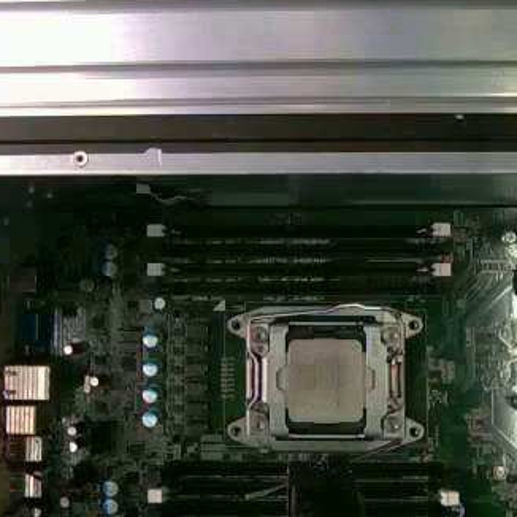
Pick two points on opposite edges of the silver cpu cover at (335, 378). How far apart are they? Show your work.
Real size ≈ 8.2 cm
Edge pixels: (246, 378), (403, 378)
Size in pixels = 403 - 246 = 157 px
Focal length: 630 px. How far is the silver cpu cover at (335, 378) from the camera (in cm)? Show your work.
Depth = focal length × real size / size in pixels = 630 × 8.2 / 157 = 32.9 cm
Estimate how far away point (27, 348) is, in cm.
32.1
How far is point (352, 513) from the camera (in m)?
0.126
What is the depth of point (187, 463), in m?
0.329
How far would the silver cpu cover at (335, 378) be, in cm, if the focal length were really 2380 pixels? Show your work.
Depth = focal length × real size / size in pixels = 2380 × 8.2 / 157 = 124.3 cm
